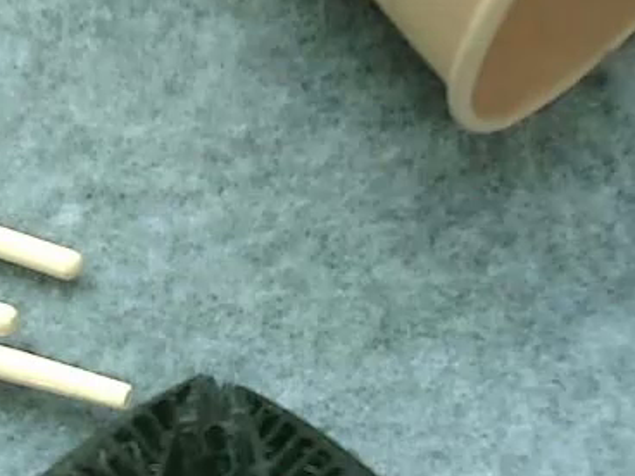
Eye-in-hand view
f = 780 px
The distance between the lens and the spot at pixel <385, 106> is 0.15 meters.
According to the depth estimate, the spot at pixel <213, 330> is 0.14 meters from the camera.
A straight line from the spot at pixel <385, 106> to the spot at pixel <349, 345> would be 0.05 meters long.
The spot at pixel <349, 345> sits 0.14 meters from the camera.
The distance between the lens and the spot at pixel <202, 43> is 0.15 meters.
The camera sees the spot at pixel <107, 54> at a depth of 0.15 meters.
